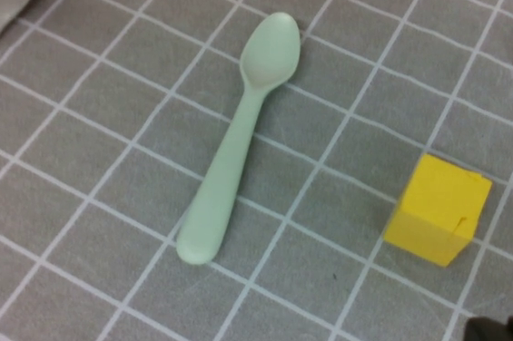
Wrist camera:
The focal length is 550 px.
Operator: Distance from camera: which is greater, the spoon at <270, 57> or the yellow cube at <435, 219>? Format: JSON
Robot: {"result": "spoon"}
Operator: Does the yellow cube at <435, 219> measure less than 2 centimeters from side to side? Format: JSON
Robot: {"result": false}
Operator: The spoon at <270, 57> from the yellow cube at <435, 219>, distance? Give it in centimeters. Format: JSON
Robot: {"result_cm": 14.2}
